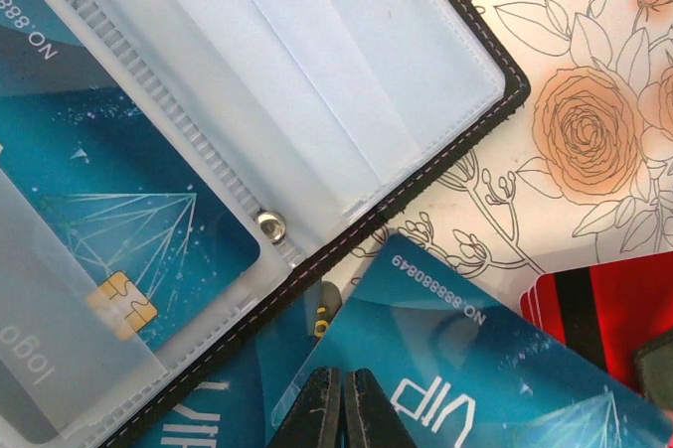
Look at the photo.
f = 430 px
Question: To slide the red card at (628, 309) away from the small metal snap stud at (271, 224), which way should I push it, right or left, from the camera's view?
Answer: right

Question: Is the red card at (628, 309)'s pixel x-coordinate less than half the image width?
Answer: no

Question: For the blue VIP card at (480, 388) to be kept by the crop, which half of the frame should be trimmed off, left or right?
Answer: left

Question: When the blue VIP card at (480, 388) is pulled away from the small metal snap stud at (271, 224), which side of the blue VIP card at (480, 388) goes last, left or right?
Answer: left

